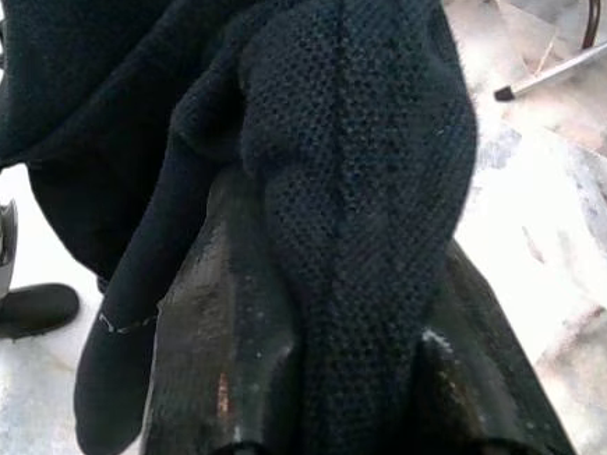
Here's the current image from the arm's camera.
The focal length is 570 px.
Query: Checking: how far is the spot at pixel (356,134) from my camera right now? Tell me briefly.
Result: The spot at pixel (356,134) sits 0.056 m from the camera.
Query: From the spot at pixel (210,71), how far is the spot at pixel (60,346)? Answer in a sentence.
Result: The real-world distance between the spot at pixel (210,71) and the spot at pixel (60,346) is approximately 0.734 m.
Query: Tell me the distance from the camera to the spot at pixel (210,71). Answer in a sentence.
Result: The camera sees the spot at pixel (210,71) at a depth of 0.073 m.
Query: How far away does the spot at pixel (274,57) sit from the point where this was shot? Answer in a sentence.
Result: Along the camera's viewing axis, the spot at pixel (274,57) is 0.060 m out.
